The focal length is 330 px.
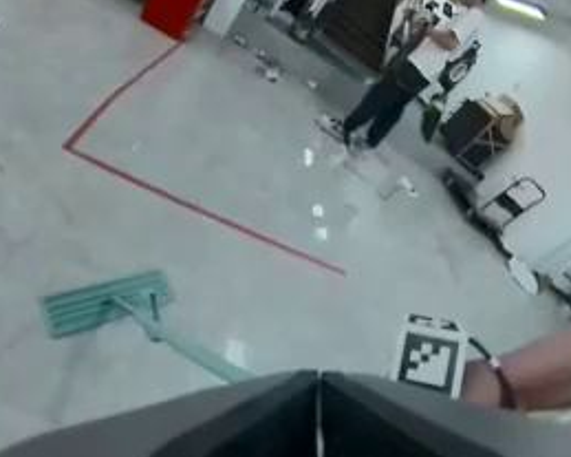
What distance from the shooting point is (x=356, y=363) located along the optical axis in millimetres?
1138

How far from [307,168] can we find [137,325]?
51.20 inches

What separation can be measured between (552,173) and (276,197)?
334.8 cm

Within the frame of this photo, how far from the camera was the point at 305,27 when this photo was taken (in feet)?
9.003

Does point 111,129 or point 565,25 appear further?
point 565,25

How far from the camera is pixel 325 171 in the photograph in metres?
1.976

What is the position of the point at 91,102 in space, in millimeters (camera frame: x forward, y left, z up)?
(1191, 777, 495)

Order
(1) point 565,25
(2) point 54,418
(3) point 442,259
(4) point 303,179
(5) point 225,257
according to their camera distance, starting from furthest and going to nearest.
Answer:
(1) point 565,25
(3) point 442,259
(4) point 303,179
(5) point 225,257
(2) point 54,418

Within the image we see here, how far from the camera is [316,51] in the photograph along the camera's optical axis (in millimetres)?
2821

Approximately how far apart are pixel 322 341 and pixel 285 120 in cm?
149.6

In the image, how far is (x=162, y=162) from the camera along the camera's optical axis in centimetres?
122.3

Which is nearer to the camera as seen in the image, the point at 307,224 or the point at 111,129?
the point at 111,129

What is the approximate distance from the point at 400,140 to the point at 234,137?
7.484 ft

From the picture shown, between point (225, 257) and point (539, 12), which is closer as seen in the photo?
point (225, 257)

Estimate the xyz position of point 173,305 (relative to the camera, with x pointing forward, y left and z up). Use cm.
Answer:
(89.7, 31.3, -21.4)

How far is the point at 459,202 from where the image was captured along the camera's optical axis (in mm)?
3339

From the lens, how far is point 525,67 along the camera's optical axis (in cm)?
353.6

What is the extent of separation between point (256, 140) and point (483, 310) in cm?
188.3

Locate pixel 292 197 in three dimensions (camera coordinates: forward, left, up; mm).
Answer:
(1581, -31, 148)

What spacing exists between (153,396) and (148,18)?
7.050 ft

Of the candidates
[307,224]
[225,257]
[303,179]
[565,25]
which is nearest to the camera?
[225,257]

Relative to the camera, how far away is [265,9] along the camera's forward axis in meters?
2.674

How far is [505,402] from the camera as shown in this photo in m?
0.243
